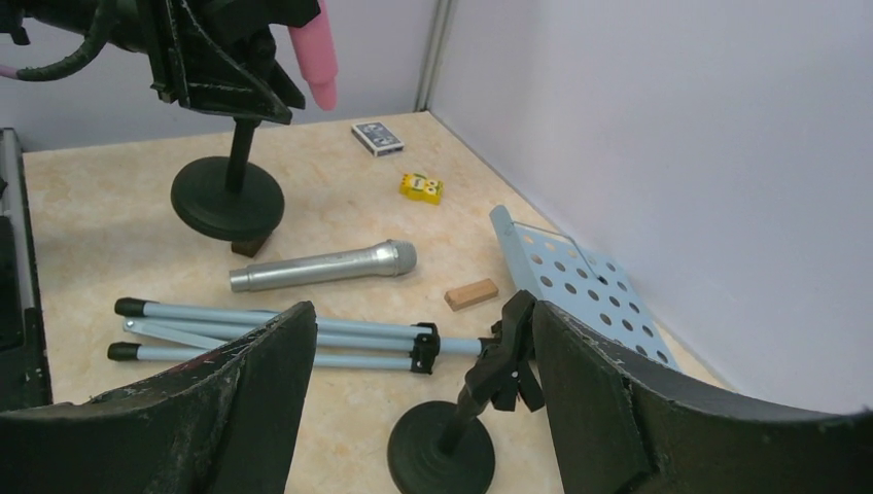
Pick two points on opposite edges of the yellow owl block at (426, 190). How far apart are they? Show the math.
Physical size ≈ 7.0 cm
Edges: (401, 182), (441, 195)
Size in the image = sqrt((441 - 401)^2 + (195 - 182)^2) = 42 px
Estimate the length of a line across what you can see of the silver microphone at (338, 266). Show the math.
Physical size ≈ 22.8 cm
Edges: (231, 284), (415, 254)
Size in the image = sqrt((415 - 231)^2 + (284 - 254)^2) = 186 px
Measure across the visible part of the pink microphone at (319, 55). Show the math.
Physical size ≈ 3.1 cm
Edges: (298, 60), (335, 53)
Size in the image = sqrt((335 - 298)^2 + (60 - 53)^2) = 38 px
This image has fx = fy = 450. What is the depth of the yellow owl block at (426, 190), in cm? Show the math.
Distance from the camera = focal length * physical size / size in the image = 450 * 7.0 / 42 = 75.0 cm
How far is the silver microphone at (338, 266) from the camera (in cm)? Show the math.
Distance from the camera = focal length * physical size / size in the image = 450 * 22.8 / 186 = 55.2 cm
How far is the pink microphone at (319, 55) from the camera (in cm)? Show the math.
Distance from the camera = focal length * physical size / size in the image = 450 * 3.1 / 38 = 36.7 cm
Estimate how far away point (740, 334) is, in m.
0.61
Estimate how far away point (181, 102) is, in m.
0.35
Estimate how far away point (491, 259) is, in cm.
68.5
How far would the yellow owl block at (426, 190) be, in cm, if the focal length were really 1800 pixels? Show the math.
Distance from the camera = focal length * physical size / size in the image = 1800 * 7.0 / 42 = 300.0 cm
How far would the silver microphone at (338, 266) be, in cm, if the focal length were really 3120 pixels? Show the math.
Distance from the camera = focal length * physical size / size in the image = 3120 * 22.8 / 186 = 382.5 cm
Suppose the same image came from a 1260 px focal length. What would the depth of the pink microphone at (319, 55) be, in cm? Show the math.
Distance from the camera = focal length * physical size / size in the image = 1260 * 3.1 / 38 = 102.8 cm
